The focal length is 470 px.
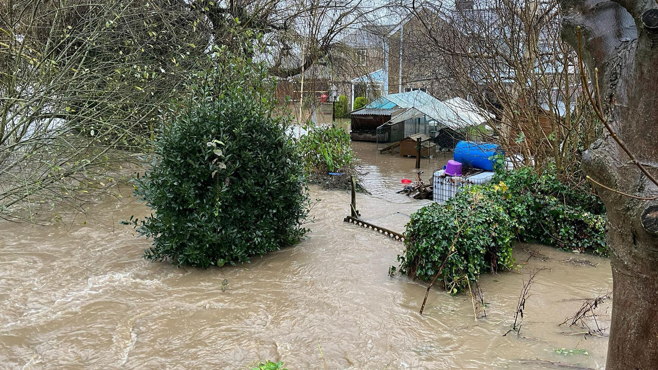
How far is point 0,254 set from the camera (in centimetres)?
739

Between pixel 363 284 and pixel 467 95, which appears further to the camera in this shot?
pixel 467 95

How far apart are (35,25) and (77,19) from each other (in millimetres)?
2556

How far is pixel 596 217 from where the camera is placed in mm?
7127

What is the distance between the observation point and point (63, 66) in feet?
25.8

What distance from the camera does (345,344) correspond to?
15.3 feet

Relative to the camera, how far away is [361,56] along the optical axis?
53.8ft

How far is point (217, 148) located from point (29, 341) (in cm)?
298

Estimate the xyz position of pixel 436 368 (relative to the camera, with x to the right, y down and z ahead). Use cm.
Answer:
(97, 166, 422)

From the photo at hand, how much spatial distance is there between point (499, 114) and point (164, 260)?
6.77 m

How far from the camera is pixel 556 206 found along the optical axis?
733 cm

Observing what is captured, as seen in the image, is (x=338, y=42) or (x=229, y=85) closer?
(x=229, y=85)

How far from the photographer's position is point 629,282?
201cm

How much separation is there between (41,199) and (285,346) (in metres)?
5.86

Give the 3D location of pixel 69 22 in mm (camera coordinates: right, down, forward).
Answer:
(-5374, -3367, 9705)

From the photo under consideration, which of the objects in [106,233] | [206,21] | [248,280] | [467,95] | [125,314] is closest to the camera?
[125,314]

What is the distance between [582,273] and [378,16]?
11.0 meters

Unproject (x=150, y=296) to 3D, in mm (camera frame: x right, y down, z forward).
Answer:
(-2207, 1384, 5799)

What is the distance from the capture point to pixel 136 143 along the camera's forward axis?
948 cm

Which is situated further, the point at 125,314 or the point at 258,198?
the point at 258,198

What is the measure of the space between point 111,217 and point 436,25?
25.8 ft

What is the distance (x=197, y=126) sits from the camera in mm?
6366

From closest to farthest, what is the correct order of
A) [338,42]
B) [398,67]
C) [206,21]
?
[206,21], [338,42], [398,67]
